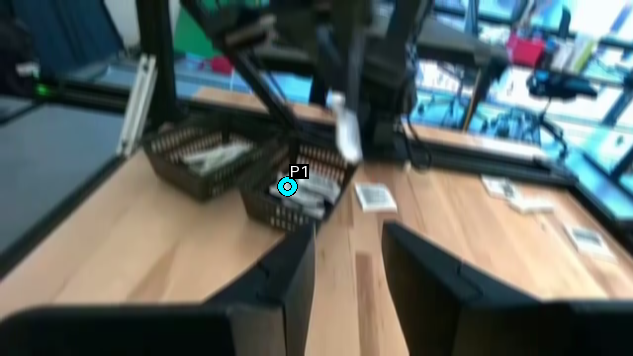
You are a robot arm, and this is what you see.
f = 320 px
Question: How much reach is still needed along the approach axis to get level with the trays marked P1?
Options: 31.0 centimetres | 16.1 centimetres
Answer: 31.0 centimetres

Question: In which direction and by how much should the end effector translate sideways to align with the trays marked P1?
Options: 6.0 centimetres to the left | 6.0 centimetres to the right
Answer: 6.0 centimetres to the left

